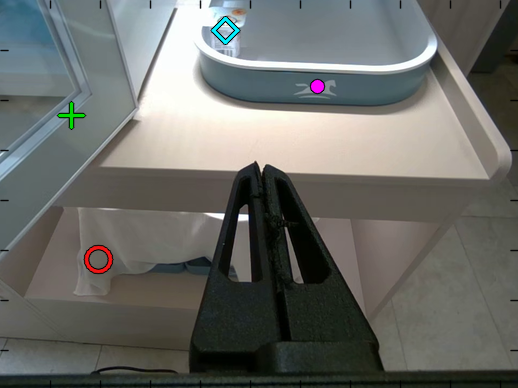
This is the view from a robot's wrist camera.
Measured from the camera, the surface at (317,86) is 19 inches away.
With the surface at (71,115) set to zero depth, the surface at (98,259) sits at 17 inches.
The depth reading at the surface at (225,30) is 20 inches.
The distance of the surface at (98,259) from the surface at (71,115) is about 21 inches.
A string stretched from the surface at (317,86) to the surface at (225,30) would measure 6 inches.
